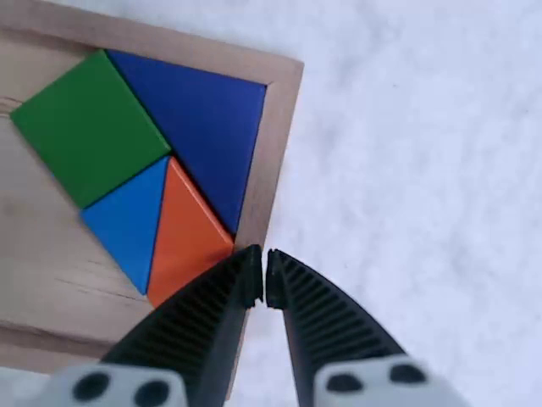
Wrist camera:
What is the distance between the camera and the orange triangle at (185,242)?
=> 12 centimeters
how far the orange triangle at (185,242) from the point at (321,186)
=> 5 centimeters
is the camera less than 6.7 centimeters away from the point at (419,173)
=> no
